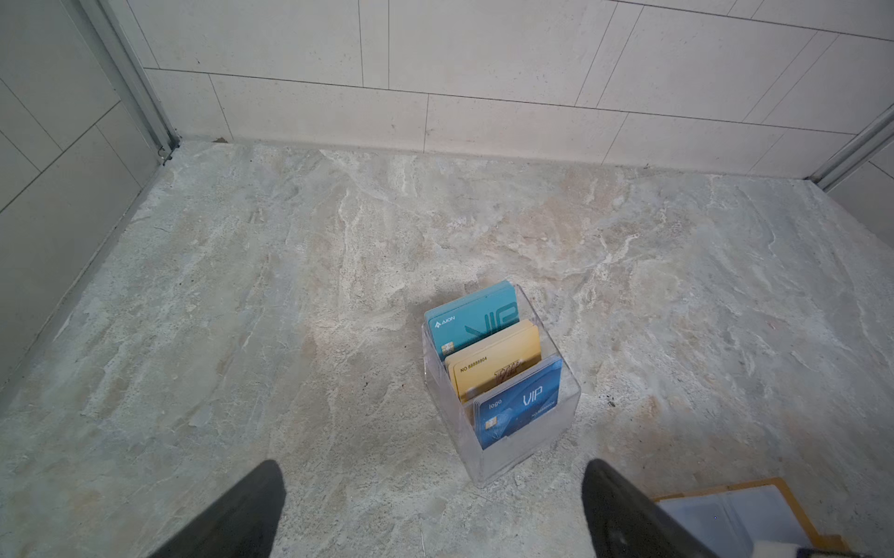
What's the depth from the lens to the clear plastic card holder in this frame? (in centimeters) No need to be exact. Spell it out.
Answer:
Twenty-four centimetres.
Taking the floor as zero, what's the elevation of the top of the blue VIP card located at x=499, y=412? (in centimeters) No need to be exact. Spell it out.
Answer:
Five centimetres.
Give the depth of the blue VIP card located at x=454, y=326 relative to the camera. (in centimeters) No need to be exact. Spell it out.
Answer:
Twenty-six centimetres.
